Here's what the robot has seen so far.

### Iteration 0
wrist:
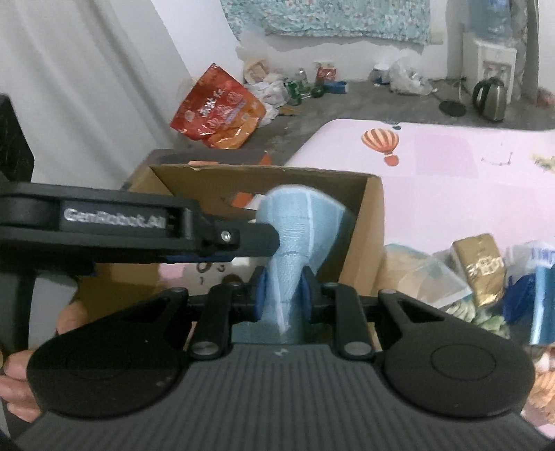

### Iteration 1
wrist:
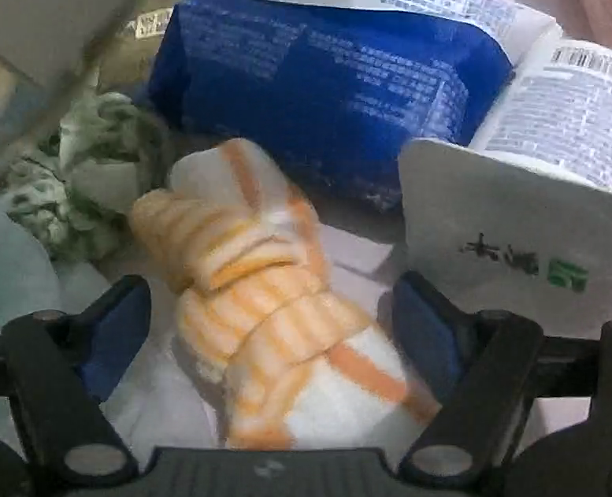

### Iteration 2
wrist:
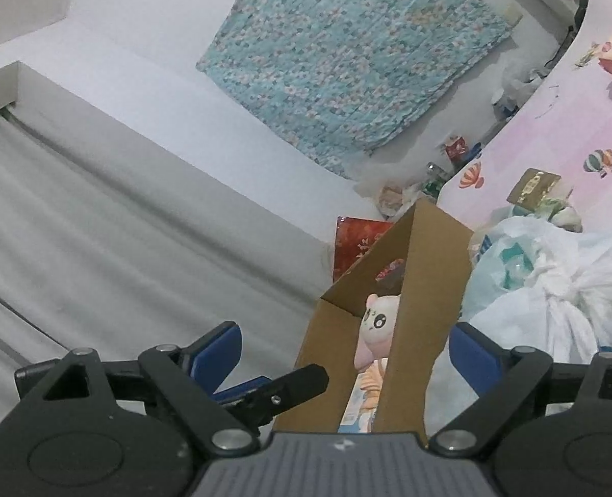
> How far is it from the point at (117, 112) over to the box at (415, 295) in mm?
1840
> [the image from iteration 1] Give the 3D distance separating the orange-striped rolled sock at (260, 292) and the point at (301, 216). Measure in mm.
21
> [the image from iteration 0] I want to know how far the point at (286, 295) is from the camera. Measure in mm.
114
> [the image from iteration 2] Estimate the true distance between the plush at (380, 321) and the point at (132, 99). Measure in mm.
1854
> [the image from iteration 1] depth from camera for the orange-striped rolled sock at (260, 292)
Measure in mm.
122
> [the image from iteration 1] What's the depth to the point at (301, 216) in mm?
132
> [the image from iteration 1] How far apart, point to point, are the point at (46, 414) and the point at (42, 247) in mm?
127
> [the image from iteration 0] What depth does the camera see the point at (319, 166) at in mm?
410
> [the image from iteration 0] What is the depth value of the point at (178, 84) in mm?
1192
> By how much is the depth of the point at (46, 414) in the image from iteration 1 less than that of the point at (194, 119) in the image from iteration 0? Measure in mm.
1180
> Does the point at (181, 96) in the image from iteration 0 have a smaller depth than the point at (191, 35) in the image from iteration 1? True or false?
False.
